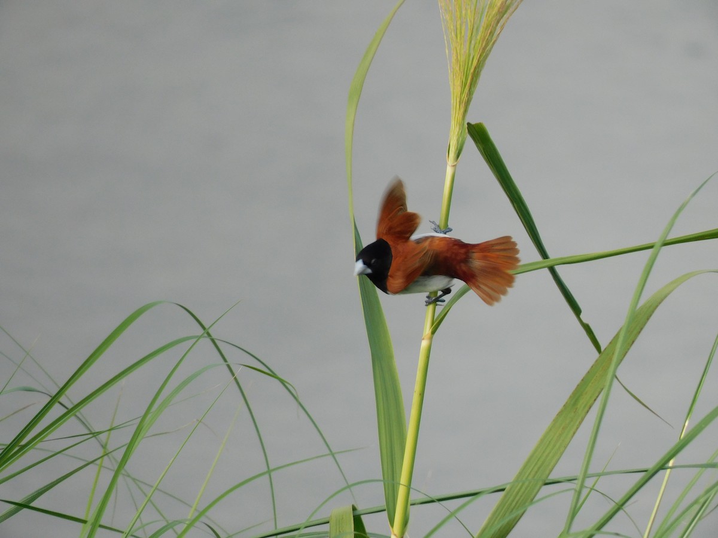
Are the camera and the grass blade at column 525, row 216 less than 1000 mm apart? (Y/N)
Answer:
Y.
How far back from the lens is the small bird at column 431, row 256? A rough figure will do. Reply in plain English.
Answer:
The scene depth at the small bird at column 431, row 256 is 673 mm.
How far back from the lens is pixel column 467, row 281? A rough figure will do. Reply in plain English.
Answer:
From the viewpoint of this photo, pixel column 467, row 281 is 668 mm away.
